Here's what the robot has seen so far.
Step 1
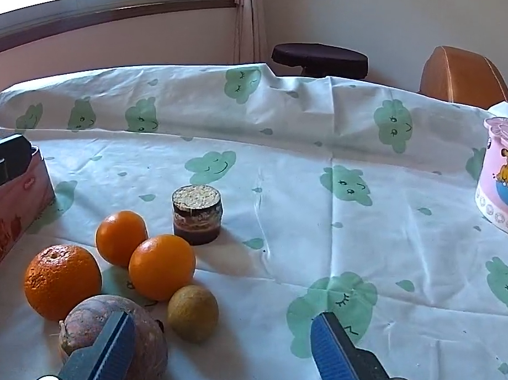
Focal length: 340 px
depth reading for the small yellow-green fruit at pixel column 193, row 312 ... 16.1cm
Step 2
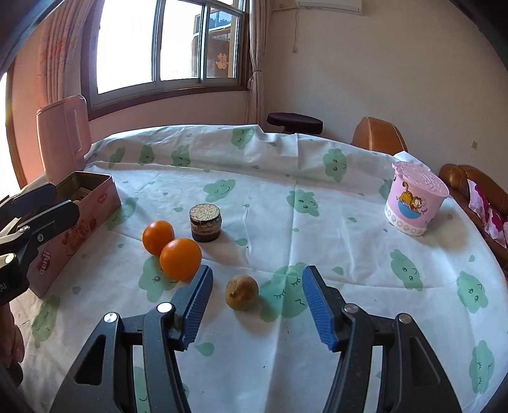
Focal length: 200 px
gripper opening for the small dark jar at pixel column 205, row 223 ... 3.2cm
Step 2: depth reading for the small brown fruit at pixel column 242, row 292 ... 13.6cm
